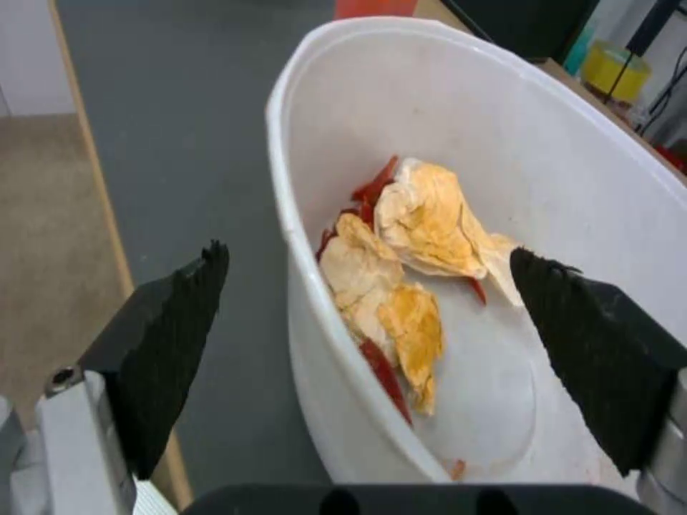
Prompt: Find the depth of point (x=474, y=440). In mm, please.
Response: 185 mm from the camera.

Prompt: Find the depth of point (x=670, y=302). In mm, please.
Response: 172 mm from the camera.

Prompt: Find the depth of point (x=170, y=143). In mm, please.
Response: 236 mm from the camera.

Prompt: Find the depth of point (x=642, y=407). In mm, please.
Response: 75 mm from the camera.

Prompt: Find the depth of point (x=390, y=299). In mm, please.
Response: 193 mm from the camera.

